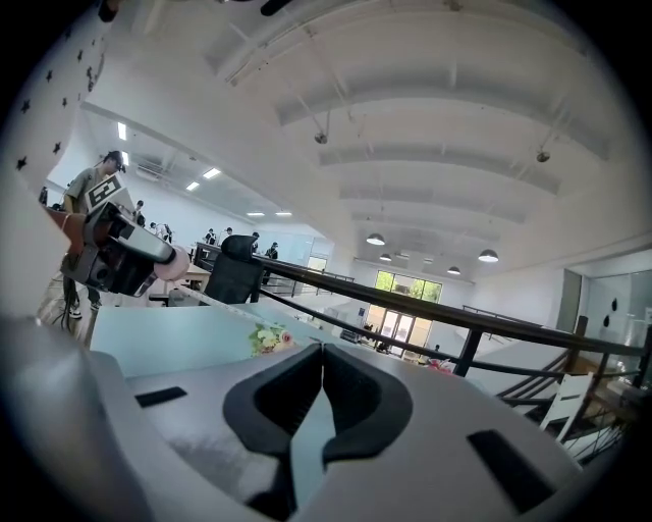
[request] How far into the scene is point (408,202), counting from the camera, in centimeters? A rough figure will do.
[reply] approximately 379 centimeters
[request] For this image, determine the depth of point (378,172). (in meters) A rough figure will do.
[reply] approximately 3.30 meters
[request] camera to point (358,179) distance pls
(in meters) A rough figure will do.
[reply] approximately 3.81 meters
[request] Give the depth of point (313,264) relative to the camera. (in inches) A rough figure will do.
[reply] approximately 222 inches
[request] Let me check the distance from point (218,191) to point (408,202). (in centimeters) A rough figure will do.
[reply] approximately 615 centimeters
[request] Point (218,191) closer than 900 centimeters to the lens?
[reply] yes
